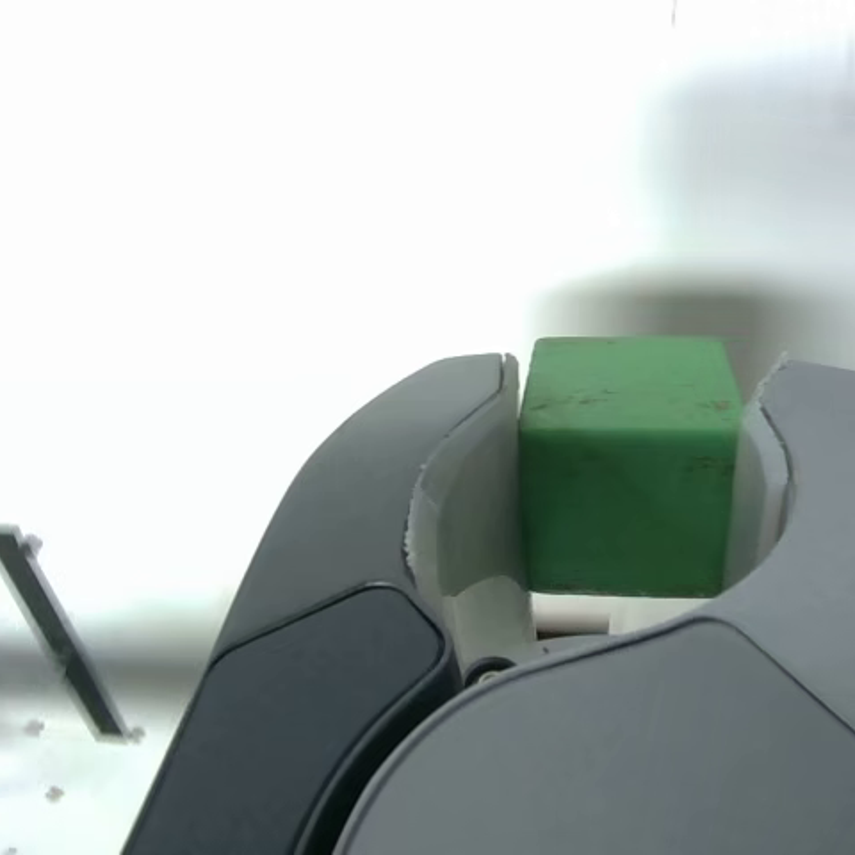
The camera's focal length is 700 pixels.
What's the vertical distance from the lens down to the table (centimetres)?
21.8 cm.
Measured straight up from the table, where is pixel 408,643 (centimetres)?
17.1 cm.
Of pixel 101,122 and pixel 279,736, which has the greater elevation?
Pixel 279,736.
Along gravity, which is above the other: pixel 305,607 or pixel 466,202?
Pixel 305,607.
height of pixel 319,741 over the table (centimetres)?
18.2 cm.
